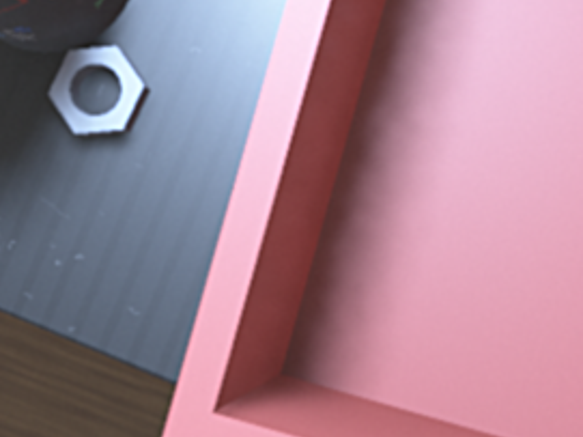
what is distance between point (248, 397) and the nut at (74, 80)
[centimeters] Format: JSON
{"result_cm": 21.0}
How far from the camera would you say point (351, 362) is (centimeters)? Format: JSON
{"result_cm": 79.5}
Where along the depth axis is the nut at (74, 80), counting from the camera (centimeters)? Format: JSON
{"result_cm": 80.0}
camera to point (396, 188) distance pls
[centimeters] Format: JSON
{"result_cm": 79.5}
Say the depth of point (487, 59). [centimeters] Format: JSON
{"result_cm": 79.3}
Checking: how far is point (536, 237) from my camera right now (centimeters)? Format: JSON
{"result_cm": 78.8}
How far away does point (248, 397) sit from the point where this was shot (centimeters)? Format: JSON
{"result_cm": 66.2}
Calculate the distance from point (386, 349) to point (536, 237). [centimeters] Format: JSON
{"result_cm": 8.7}
